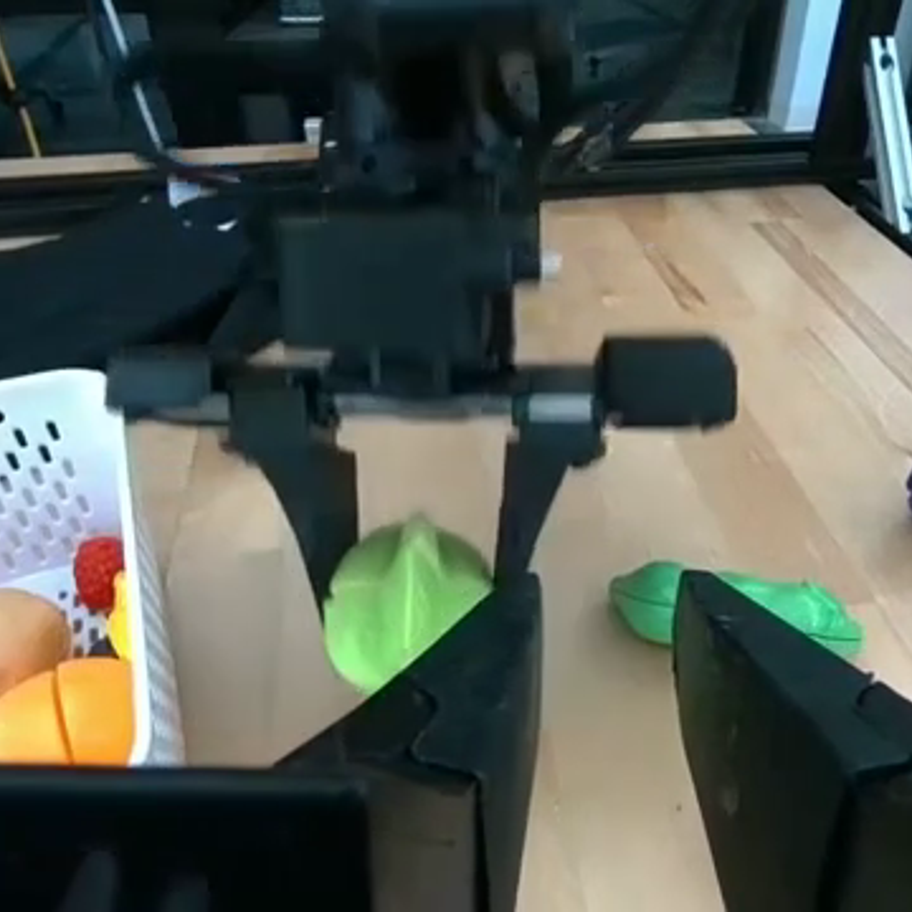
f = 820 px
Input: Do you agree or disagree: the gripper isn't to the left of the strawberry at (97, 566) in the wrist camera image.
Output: agree
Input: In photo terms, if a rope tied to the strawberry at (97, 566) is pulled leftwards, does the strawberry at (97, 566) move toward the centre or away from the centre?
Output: away from the centre
